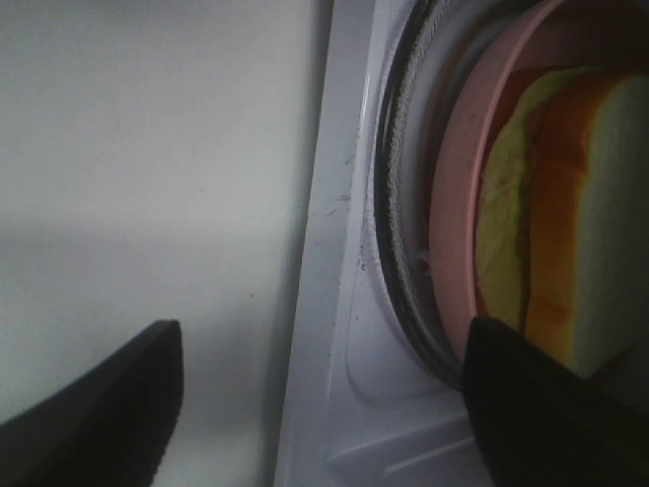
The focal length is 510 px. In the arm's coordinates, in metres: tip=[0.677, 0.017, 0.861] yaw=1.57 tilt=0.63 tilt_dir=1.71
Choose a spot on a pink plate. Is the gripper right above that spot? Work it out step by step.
Pink plate: pixel (454, 214)
Going straight down, the gripper lands at: (159, 240)
Offset right in the picture ≈ 0.085 m
Offset up in the picture ≈ 0.016 m
Picture right, in the arm's axes = (cos(yaw), sin(yaw)) = (cos(1.57), sin(1.57)) = (0.001, 1.000)
Picture up, in the arm's axes = (-sin(yaw), cos(yaw)) = (-1.000, 0.001)
Move = offset right · picture right + offset up · picture up = 0.085 · (0.001, 1.000) + 0.016 · (-1.000, 0.001) = (-0.016, 0.085) m
New position = tip + move = (0.677, 0.017) + (-0.016, 0.085) = (0.661, 0.102) m
Length of the move = √((-0.016)² + 0.085²) = 0.086 m
Lined up (within 0.02 m)? 0.086 ≥ 0.02, so no
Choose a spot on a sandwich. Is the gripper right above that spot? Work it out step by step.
Sandwich: pixel (569, 214)
Going straight down, the gripper lands at: (159, 240)
Offset right in the picture ≈ 0.133 m
Offset up in the picture ≈ 0.012 m
Picture right, in the arm's axes = (cos(yaw), sin(yaw)) = (cos(1.57), sin(1.57)) = (0.001, 1.000)
Picture up, in the arm's axes = (-sin(yaw), cos(yaw)) = (-1.000, 0.001)
Move = offset right · picture right + offset up · picture up = 0.133 · (0.001, 1.000) + 0.012 · (-1.000, 0.001) = (-0.012, 0.133) m
New position = tip + move = (0.677, 0.017) + (-0.012, 0.133) = (0.665, 0.150) m
Length of the move = √((-0.012)² + 0.133²) = 0.134 m
Lined up (within 0.02 m)? 0.134 ≥ 0.02, so no
